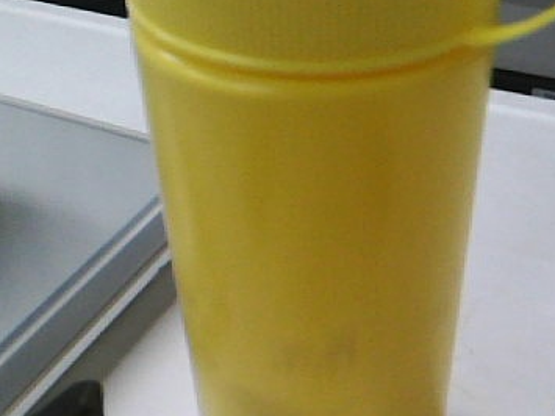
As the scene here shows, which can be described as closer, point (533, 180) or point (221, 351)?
point (221, 351)

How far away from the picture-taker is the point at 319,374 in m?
0.144

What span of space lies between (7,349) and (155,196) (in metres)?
0.077

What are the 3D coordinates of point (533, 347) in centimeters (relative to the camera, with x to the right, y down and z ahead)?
(8.7, 4.7, 25.5)

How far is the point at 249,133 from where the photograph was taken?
11.4 cm

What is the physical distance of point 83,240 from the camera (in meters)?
0.256

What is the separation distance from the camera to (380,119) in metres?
0.114

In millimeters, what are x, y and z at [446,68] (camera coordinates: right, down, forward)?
(25, -21, 114)

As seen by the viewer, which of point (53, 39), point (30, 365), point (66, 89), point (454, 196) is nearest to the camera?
point (454, 196)

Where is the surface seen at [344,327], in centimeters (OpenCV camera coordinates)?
(1.2, 2.2, 13.8)

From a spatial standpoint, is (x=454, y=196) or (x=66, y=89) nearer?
(x=454, y=196)

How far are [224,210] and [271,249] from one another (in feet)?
0.033

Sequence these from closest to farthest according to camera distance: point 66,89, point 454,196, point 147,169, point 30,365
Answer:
point 454,196 → point 30,365 → point 147,169 → point 66,89

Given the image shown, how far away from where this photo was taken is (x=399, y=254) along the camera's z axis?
0.132 metres

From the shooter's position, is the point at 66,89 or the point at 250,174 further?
the point at 66,89

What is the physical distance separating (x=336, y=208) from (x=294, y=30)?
31 millimetres

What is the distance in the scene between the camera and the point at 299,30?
105 millimetres

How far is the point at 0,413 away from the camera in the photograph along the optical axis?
218 millimetres

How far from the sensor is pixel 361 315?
13.7 centimetres

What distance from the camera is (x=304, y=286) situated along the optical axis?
131mm

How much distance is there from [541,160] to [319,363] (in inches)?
9.34

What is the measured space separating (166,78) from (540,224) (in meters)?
0.228
